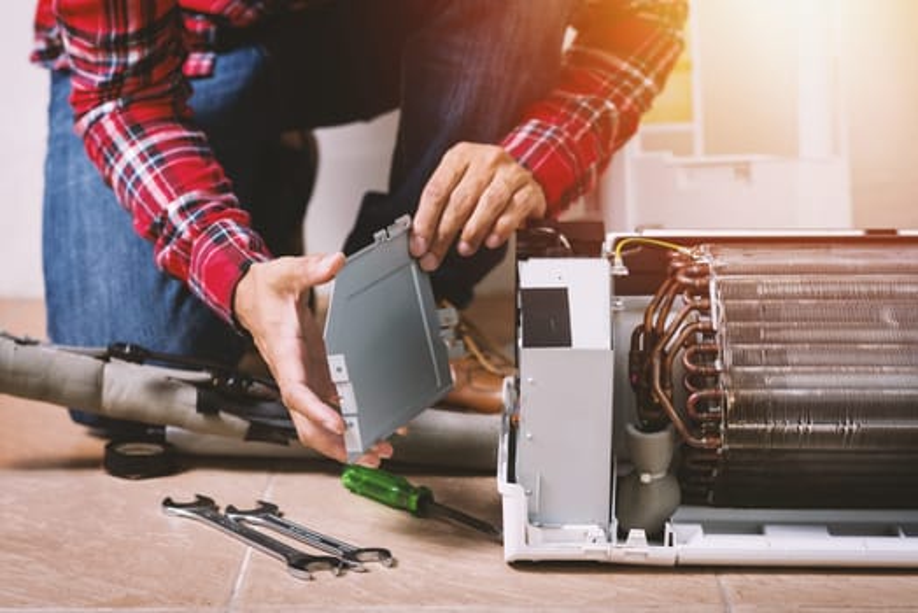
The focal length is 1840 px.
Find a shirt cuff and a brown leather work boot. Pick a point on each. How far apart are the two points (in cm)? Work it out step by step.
Shirt cuff: pixel (225, 265), depth ≈ 150.6 cm
Brown leather work boot: pixel (477, 372), depth ≈ 187.1 cm
Offset across the image ≈ 23.3 cm
Depth offset = 187.1 - 150.6 = 36.5 cm
Total distance = √(offset across the image² + depth offset²) = √(23.3² + 36.5²) = 43.3 cm
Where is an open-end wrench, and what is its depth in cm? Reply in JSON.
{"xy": [253, 536], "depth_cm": 143.6}
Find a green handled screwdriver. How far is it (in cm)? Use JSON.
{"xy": [407, 496], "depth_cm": 150.0}
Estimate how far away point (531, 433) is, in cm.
134.8
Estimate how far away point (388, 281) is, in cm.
139.9
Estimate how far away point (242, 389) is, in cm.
160.9
